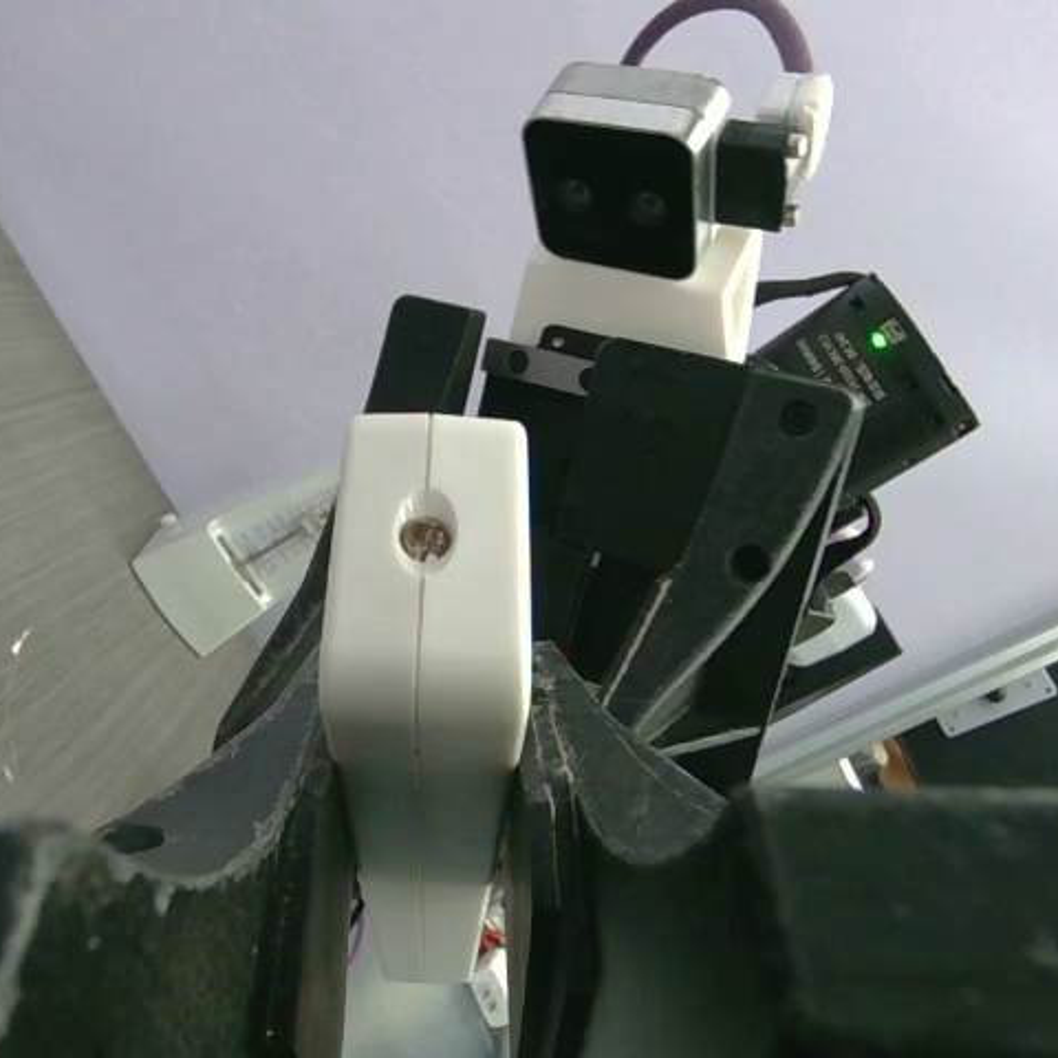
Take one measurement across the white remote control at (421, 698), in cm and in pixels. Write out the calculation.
Real span ≈ 2.0 cm
Edges: (320, 698), (530, 698)
Apparent span = 530 − 320 = 210 px
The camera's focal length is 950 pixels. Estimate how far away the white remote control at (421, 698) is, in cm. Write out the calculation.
Distance from the camera = focal length × real span ÷ apparent span = 950 × 2.0 ÷ 210 = 9.0 cm
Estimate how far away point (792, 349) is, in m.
0.282
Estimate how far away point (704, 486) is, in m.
0.217
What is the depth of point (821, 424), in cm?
19.5
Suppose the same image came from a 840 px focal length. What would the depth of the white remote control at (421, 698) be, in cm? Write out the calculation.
Distance from the camera = focal length × real span ÷ apparent span = 840 × 2.0 ÷ 210 = 8.0 cm
